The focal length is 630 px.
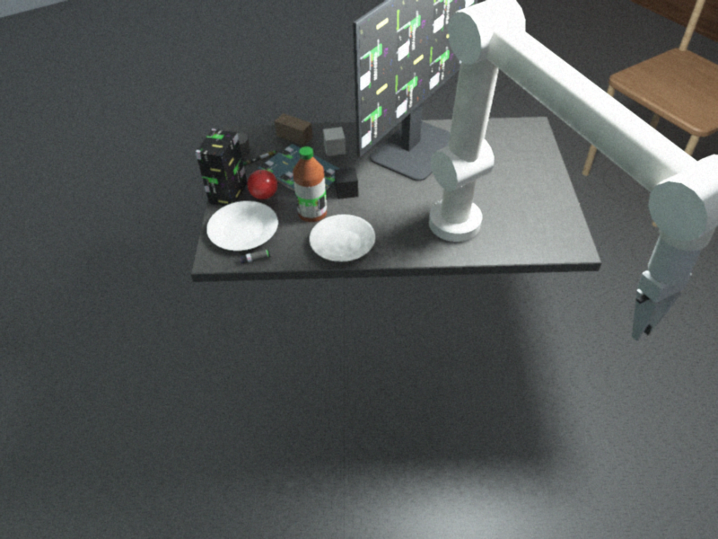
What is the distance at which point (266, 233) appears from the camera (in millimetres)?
1455

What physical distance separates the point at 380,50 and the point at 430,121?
0.480m

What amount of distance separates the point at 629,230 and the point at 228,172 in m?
1.710

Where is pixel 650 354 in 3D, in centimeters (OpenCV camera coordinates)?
(96.9, 28.2, 209.2)

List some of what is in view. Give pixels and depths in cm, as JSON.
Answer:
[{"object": "plate", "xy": [342, 237], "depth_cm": 144.9}, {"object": "box", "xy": [222, 167], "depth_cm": 144.2}, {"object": "block", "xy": [346, 182], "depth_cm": 151.0}]

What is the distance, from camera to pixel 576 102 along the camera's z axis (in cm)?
96.6

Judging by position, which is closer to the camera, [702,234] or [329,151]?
[702,234]

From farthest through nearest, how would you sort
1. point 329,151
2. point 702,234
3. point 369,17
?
point 329,151 > point 369,17 > point 702,234

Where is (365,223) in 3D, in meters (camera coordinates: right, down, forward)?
(0.016, -0.107, 1.455)

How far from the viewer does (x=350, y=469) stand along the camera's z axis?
1.847m

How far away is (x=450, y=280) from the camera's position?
232.9 centimetres

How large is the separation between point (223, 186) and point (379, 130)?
0.388 metres

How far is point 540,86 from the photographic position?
1006mm

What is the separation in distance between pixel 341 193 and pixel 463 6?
0.542 meters

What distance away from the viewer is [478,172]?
131.6 centimetres

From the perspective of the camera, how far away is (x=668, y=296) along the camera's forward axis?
3.283 feet

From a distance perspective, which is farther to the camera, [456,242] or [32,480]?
[32,480]

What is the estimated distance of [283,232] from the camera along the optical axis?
4.828ft
